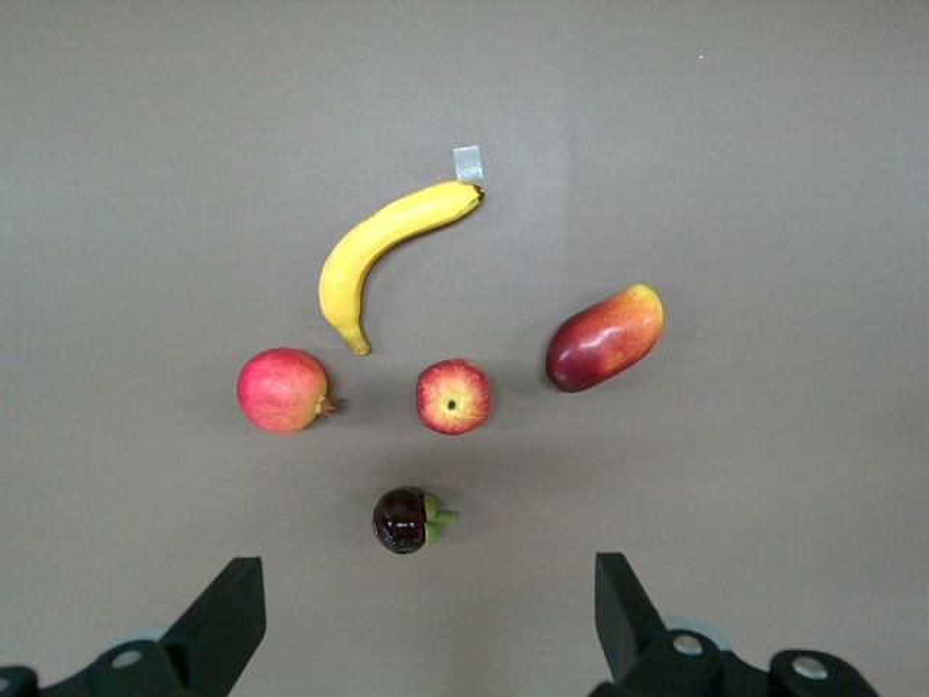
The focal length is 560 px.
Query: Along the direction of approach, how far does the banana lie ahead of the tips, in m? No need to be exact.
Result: 0.34m
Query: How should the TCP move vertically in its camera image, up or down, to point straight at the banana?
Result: up
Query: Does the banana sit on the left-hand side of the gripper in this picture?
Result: yep
